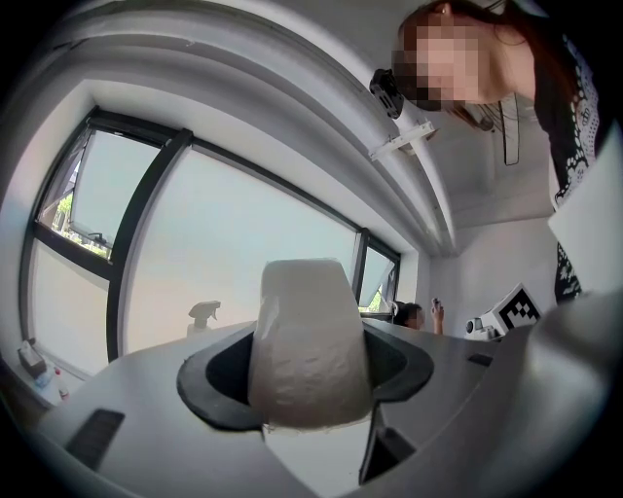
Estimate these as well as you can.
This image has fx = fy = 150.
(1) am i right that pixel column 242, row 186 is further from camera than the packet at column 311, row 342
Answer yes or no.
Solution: Yes
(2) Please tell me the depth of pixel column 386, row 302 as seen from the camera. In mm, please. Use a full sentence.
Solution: Looking through the camera, pixel column 386, row 302 is about 1709 mm away.
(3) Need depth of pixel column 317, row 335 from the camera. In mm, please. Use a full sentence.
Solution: From the lens, pixel column 317, row 335 is about 77 mm away.
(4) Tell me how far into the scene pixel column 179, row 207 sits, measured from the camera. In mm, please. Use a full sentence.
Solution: By my estimate, pixel column 179, row 207 is 657 mm from the camera.
